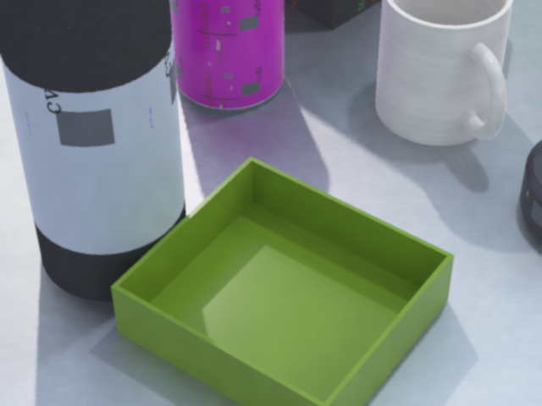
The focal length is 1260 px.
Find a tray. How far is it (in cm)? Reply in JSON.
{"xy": [283, 293], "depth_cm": 71.9}
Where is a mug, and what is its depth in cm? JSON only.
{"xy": [442, 68], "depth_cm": 76.8}
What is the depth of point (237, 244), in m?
0.747
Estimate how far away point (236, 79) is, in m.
0.816
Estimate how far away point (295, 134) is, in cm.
82.1
